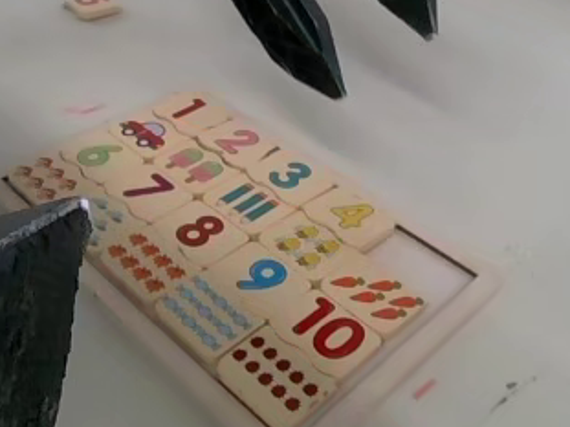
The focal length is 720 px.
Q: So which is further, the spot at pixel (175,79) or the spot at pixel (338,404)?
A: spot at pixel (175,79)
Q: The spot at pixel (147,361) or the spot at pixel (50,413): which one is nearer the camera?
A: spot at pixel (50,413)
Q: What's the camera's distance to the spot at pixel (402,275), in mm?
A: 294
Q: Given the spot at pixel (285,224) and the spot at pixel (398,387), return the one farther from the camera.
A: spot at pixel (285,224)
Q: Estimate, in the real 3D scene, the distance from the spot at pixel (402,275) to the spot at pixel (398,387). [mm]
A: 54
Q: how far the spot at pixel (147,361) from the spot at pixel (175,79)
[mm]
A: 198
